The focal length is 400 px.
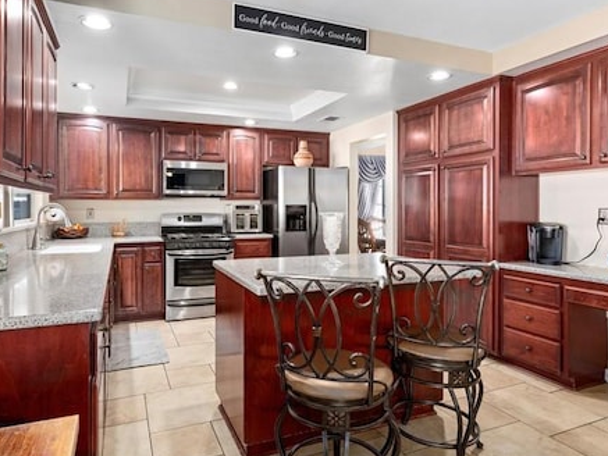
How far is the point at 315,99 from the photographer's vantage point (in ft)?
14.3

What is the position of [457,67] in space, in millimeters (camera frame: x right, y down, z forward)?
(1166, -1240, 3096)

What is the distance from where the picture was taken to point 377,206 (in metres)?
8.19

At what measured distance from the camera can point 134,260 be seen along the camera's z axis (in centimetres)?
431

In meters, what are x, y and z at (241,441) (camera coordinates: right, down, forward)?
(-0.32, 1.08, 2.05)

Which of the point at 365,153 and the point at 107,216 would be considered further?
the point at 365,153

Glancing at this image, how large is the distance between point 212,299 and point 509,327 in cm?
294

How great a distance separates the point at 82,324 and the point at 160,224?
3777 mm

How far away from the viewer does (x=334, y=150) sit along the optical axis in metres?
5.55

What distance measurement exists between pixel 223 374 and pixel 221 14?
2129 mm

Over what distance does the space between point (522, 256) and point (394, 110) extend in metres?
1.98

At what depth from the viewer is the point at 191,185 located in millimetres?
4797

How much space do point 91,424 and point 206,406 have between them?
4.05 ft

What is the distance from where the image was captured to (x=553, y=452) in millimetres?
2177

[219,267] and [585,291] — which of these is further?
[585,291]

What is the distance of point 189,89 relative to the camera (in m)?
4.11

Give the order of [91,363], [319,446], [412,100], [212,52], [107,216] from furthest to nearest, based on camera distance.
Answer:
[107,216] > [412,100] > [212,52] > [319,446] > [91,363]

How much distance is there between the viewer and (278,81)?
3.31m

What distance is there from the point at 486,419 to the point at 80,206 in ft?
14.9

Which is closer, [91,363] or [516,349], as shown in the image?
[91,363]

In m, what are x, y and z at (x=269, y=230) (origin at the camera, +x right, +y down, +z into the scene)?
(-0.47, 0.02, 5.21)

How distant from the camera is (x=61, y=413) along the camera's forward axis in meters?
1.31

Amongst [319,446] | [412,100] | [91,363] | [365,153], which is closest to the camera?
[91,363]
